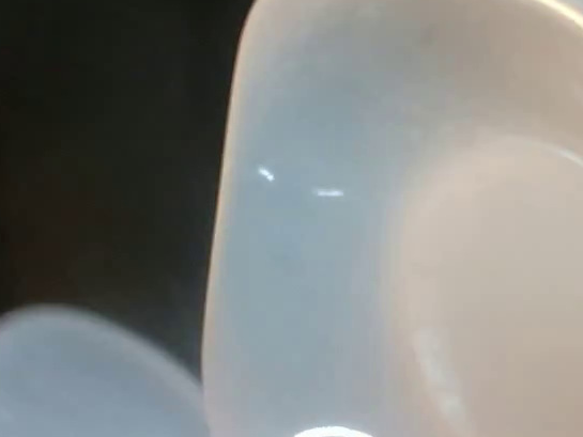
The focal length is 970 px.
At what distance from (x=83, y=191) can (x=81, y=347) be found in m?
0.051

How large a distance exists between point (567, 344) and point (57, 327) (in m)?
0.159

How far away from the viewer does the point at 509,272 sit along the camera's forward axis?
17.4 centimetres

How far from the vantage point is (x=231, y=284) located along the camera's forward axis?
0.639 feet

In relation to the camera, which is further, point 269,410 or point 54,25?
point 54,25

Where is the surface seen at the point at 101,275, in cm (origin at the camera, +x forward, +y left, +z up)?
(29.9, 5.6, -1.7)

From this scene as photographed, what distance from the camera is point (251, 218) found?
0.194 metres

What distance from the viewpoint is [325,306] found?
0.630ft

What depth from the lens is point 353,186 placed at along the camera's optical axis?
190 millimetres

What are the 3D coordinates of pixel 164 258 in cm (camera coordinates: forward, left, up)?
(28.4, 3.6, -1.1)

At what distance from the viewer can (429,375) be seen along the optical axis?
184 millimetres

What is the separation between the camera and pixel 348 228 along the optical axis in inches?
7.53

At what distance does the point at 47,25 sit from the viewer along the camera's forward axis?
0.316 metres

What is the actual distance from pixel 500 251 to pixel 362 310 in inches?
1.22

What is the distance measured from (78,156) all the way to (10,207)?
1.33 inches

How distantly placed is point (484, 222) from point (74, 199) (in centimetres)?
16.4

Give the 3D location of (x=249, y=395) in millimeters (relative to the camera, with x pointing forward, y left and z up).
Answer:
(192, 8, -35)

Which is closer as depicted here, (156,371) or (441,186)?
(441,186)

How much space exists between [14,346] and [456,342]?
0.502ft

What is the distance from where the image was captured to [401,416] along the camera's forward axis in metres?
0.185

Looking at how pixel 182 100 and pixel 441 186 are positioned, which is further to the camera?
pixel 182 100
